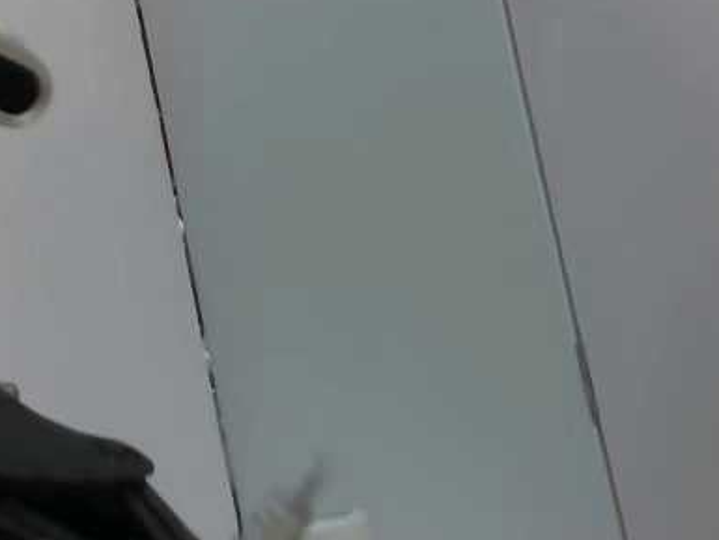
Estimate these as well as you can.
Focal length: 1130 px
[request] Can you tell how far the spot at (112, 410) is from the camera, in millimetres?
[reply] Maybe 883 mm.
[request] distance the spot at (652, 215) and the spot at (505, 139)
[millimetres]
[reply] 109 mm
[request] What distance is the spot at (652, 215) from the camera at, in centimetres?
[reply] That's 58.0 cm.
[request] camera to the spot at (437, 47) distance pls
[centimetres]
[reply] About 68.6 cm from the camera.
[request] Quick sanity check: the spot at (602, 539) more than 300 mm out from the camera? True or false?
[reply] True.
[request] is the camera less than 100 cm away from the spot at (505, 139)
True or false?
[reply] True.
